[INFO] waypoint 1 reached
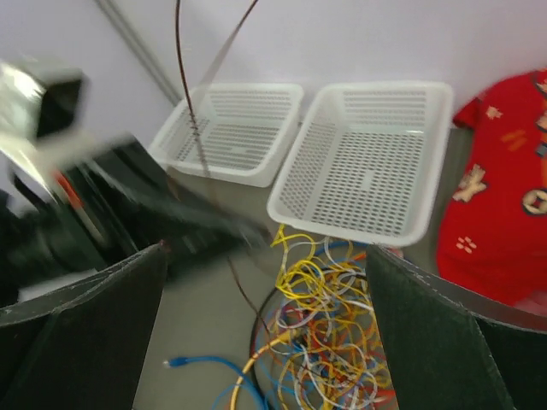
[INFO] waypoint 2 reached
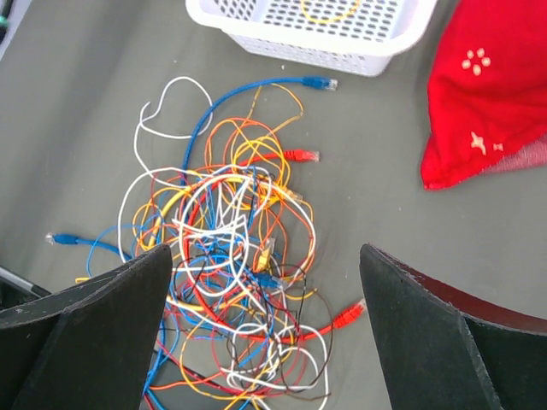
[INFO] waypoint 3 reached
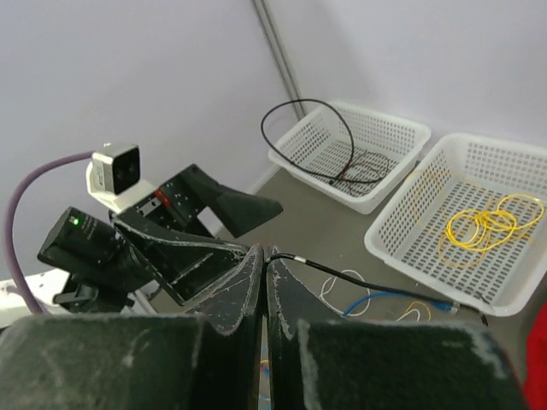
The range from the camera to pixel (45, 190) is 27.2 in.
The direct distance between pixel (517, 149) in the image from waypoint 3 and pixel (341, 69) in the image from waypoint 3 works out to 17.2 in.
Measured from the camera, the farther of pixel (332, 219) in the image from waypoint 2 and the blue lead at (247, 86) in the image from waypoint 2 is the blue lead at (247, 86) in the image from waypoint 2.
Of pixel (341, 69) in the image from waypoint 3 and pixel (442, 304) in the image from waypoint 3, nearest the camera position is pixel (442, 304) in the image from waypoint 3.
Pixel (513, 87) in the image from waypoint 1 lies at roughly 21.0 in from the camera.
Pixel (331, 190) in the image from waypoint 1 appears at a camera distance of 27.3 in.
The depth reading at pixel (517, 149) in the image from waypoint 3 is 25.2 in.
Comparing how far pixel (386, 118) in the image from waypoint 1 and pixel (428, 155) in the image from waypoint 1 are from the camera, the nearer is pixel (428, 155) in the image from waypoint 1.
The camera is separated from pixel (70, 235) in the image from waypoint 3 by 13.1 in.
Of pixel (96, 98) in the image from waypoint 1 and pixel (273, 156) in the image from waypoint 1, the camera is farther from pixel (96, 98) in the image from waypoint 1.
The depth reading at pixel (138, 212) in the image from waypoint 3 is 11.8 in.
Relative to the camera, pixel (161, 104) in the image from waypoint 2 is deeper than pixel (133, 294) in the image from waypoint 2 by 14.9 in.
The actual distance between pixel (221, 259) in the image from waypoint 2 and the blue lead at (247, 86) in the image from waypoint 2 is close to 9.2 in.
